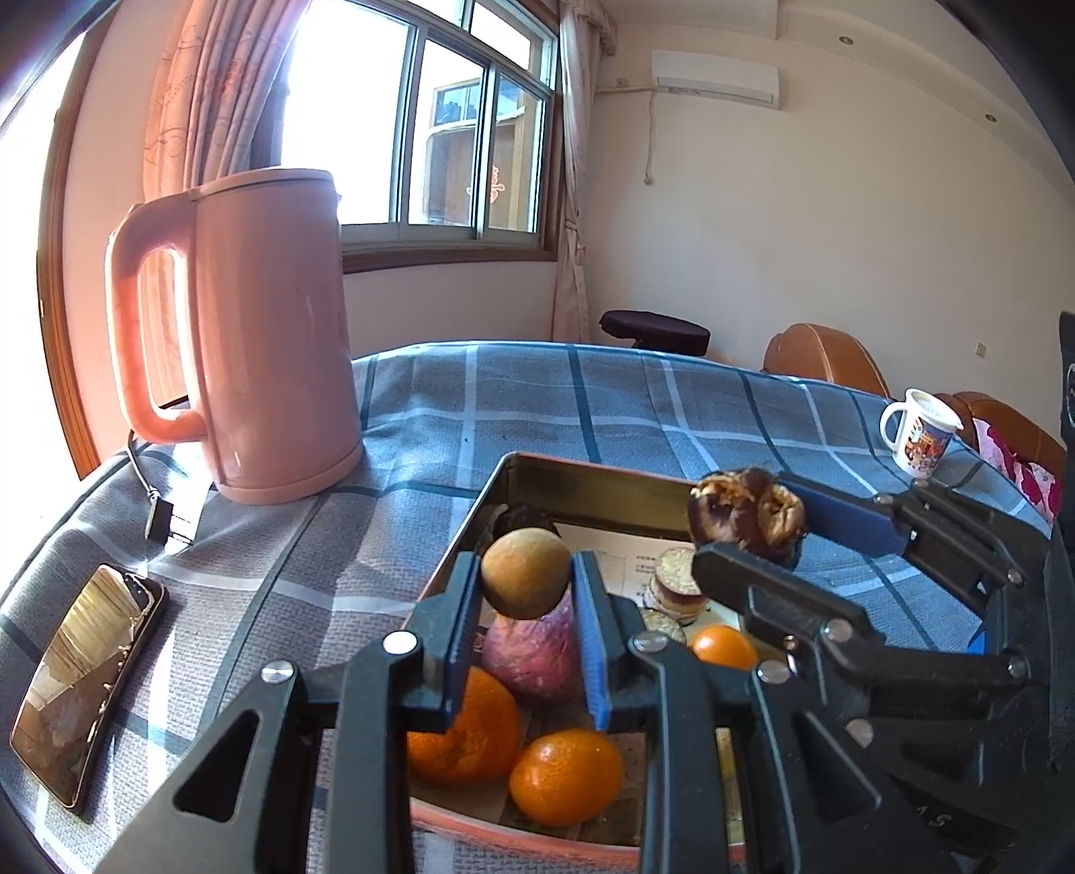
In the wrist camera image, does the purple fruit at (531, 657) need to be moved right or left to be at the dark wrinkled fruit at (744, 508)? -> Right
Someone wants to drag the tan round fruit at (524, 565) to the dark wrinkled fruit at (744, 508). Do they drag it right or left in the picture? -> Right
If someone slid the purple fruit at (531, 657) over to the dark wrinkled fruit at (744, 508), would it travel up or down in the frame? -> Up
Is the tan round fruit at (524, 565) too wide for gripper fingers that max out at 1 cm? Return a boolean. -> True
